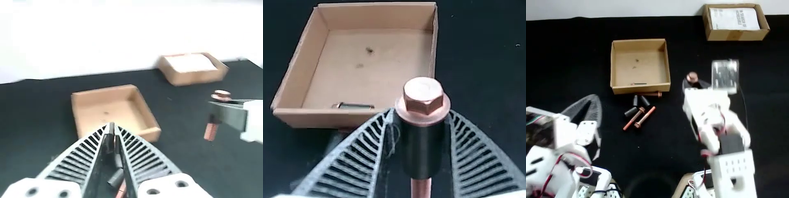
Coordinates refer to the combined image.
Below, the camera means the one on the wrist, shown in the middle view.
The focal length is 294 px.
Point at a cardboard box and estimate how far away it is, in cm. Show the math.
Position in the image: (379, 74)
Endpoints: (289, 65), (435, 65)
Apparent size = 435 - 289 = 146 px
Actual size: about 16.5 cm
Distance = focal length * actual size / apparent size = 294 * 16.5 / 146 = 33.2 cm
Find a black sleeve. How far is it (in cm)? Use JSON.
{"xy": [421, 152], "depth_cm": 12.4}
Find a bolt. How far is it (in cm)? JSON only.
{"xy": [423, 98], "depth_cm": 11.3}
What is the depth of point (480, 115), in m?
0.319
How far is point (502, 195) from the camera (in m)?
0.079
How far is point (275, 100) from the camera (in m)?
0.303
